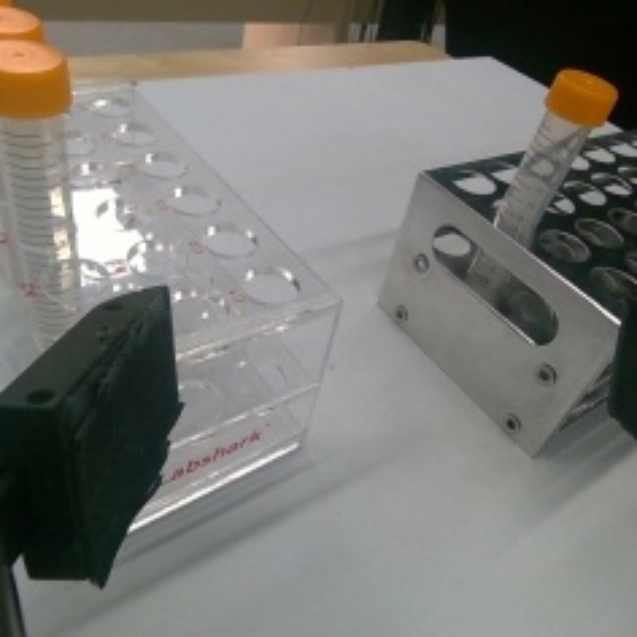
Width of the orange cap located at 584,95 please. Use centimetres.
2.1cm
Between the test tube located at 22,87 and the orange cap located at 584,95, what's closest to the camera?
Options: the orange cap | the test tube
the test tube
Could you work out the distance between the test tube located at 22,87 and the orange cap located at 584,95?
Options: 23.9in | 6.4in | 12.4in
6.4in
